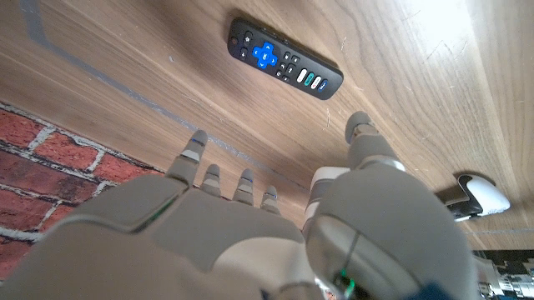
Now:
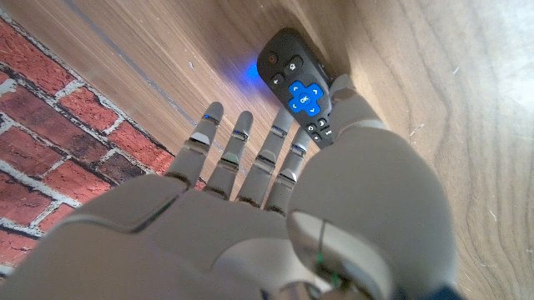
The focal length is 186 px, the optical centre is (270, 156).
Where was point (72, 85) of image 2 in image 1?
[43, 133]
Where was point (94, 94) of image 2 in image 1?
[68, 136]
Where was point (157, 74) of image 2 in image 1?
[138, 82]
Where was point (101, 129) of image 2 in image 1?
[84, 167]
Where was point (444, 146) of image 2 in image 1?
[362, 48]
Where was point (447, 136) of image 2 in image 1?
[361, 39]
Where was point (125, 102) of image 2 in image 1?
[105, 130]
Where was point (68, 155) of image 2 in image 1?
[59, 200]
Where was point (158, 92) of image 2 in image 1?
[140, 101]
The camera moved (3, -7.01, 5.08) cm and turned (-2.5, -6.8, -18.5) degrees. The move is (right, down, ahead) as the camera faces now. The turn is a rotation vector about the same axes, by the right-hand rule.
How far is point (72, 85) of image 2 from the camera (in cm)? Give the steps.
Same point in image 1: (43, 133)
Lens distortion: small
Without the rotation = (43, 133) rotated by (2.5, 6.8, 18.5) degrees = (106, 68)
Parallax in x = 106 - 72 = 34 px
Pixels from centre = 106 - 270 = -164 px
Depth = (focal length × move right - pixels from centre × move ahead) / parallax = (186 × 3 - (-164) × 5.08) / 34 = (558 - (-833.12)) / 34 = 1391.12 / 34 = 40.9 cm
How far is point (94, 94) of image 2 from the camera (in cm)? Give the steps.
Same point in image 1: (68, 136)
Lens distortion: small
Without the rotation = (68, 136) rotated by (2.5, 6.8, 18.5) degrees = (124, 76)
Parallax in x = 124 - 94 = 30 px
Pixels from centre = 124 - 270 = -146 px
Depth = (focal length × move right - pixels from centre × move ahead) / parallax = (186 × 3 - (-146) × 5.08) / 30 = (558 - (-741.68)) / 30 = 1299.68 / 30 = 43.3 cm
